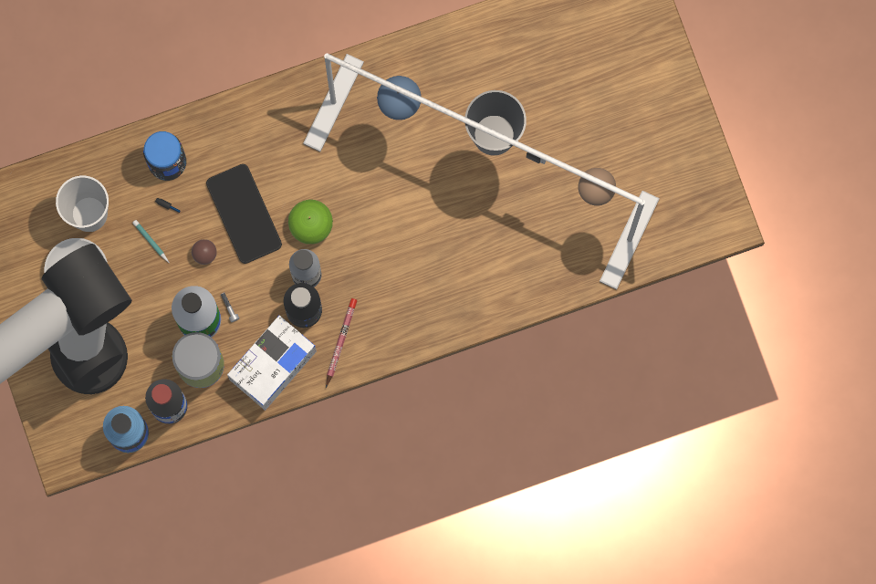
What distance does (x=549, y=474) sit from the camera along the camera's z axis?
6.43 metres

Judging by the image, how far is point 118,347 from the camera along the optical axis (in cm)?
539.3

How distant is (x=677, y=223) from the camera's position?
18.285ft

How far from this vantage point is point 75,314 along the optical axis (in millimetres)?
5003

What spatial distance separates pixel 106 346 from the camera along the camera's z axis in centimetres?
536.2

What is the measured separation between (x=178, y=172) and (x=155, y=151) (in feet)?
0.26

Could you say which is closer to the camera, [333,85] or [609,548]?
[333,85]

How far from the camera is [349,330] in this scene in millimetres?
5547

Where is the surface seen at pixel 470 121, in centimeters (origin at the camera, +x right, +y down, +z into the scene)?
(4.8, -25.2, 523.7)

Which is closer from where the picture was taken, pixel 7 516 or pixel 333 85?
pixel 333 85

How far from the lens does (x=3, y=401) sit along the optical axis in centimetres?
645.2

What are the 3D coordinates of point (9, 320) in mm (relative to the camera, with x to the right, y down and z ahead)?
(-612, 41, 5047)

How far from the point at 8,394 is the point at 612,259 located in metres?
1.41

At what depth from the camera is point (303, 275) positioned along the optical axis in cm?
544.2

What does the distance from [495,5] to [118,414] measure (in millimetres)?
898

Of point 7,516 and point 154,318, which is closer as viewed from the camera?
point 154,318

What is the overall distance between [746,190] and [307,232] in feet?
4.16
